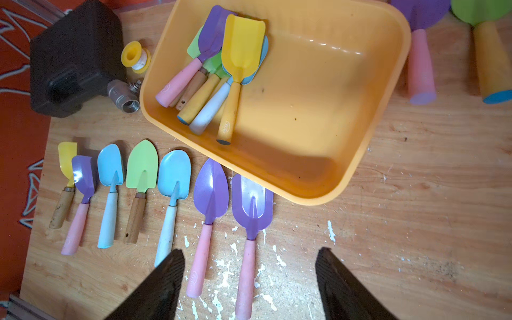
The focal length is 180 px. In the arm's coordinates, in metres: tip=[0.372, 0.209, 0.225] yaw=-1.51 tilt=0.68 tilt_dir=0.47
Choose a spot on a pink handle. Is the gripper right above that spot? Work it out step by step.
Pink handle: at (176, 84)
Where the gripper would land: (290, 209)
Gap right in the picture ≈ -0.192 m
Gap up in the picture ≈ 0.203 m
Picture right, in the arm's axes = (cos(yaw), sin(yaw)) = (cos(-1.51), sin(-1.51)) = (0.061, -0.998)
Picture up, in the arm's axes = (-sin(yaw), cos(yaw)) = (0.998, 0.061)
Move = gap right × picture right + gap up × picture up = -0.192 × (0.061, -0.998) + 0.203 × (0.998, 0.061) = (0.191, 0.204) m
Goal = tip + move = (0.372, 0.209) + (0.191, 0.204) = (0.563, 0.413) m
Distance to move = √(0.191² + 0.204²) = 0.279 m
Lined up (within 0.02 m)? 0.279 ≥ 0.02, so no
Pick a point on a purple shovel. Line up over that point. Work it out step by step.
Purple shovel: at (253, 199)
Where the gripper would land: (290, 209)
Gap right in the picture ≈ -0.059 m
Gap up in the picture ≈ 0.016 m
Picture right, in the arm's axes = (cos(yaw), sin(yaw)) = (cos(-1.51), sin(-1.51)) = (0.061, -0.998)
Picture up, in the arm's axes = (-sin(yaw), cos(yaw)) = (0.998, 0.061)
Move = gap right × picture right + gap up × picture up = -0.059 × (0.061, -0.998) + 0.016 × (0.998, 0.061) = (0.012, 0.060) m
Goal = tip + move = (0.372, 0.209) + (0.012, 0.060) = (0.384, 0.269) m
Distance to move = √(0.012² + 0.060²) = 0.061 m
Lined up to begin with (within 0.02 m)? 0.061 ≥ 0.02, so no
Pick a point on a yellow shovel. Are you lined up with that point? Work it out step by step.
Yellow shovel: at (244, 31)
Where the gripper would land: (290, 209)
Gap right in the picture ≈ -0.065 m
Gap up in the picture ≈ 0.277 m
Picture right, in the arm's axes = (cos(yaw), sin(yaw)) = (cos(-1.51), sin(-1.51)) = (0.061, -0.998)
Picture up, in the arm's axes = (-sin(yaw), cos(yaw)) = (0.998, 0.061)
Move = gap right × picture right + gap up × picture up = -0.065 × (0.061, -0.998) + 0.277 × (0.998, 0.061) = (0.272, 0.082) m
Goal = tip + move = (0.372, 0.209) + (0.272, 0.082) = (0.644, 0.291) m
Distance to move = √(0.272² + 0.082²) = 0.284 m
Lined up (within 0.02 m)? 0.284 ≥ 0.02, so no
